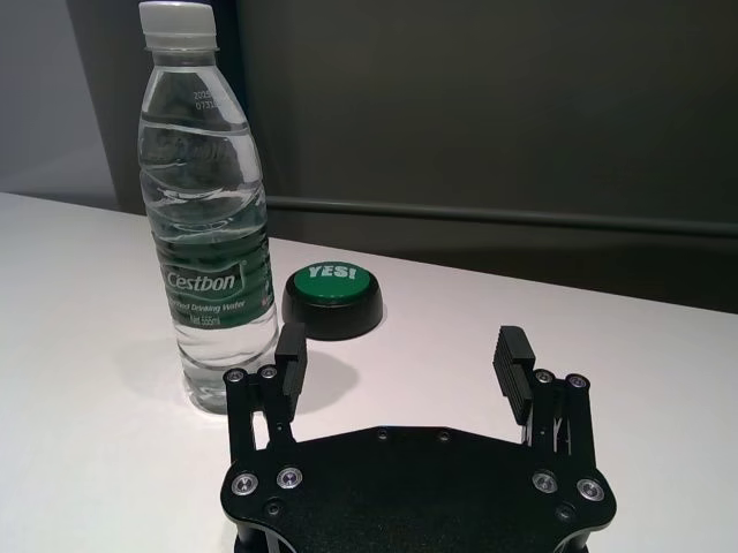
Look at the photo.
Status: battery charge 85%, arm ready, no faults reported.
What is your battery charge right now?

My battery charge is 85%.

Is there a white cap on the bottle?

Yes, there is.

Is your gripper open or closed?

My gripper is open.

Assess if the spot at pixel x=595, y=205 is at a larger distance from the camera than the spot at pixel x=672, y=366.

Yes

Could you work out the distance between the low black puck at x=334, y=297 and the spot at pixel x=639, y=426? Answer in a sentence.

I'd say 227 mm.

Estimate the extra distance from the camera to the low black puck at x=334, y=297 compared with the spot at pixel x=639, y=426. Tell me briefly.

About 71 mm further away.

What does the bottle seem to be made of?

Clear plastic

